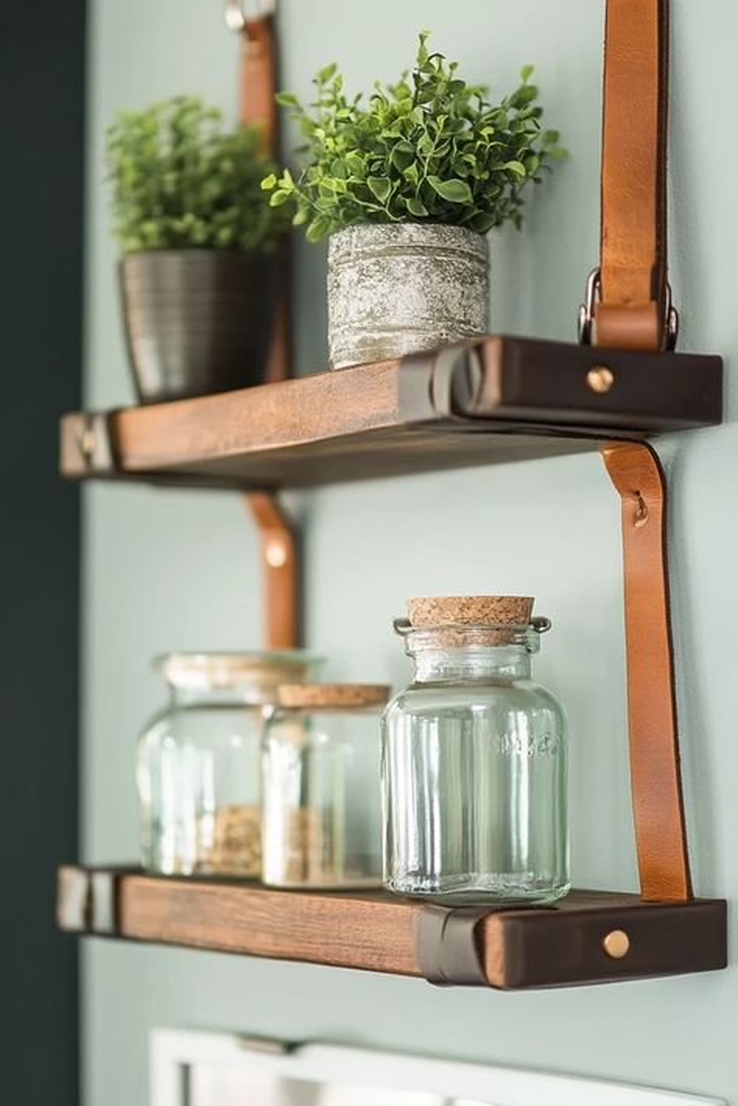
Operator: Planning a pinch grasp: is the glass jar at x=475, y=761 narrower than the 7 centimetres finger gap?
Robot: no
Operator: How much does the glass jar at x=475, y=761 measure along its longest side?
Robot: approximately 14.3 centimetres
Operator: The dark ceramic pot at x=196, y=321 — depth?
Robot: approximately 155.9 centimetres
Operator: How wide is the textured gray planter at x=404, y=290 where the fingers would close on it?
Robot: approximately 8.0 centimetres
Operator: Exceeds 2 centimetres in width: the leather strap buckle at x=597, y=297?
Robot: yes
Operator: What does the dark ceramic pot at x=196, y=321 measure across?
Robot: approximately 8.8 centimetres
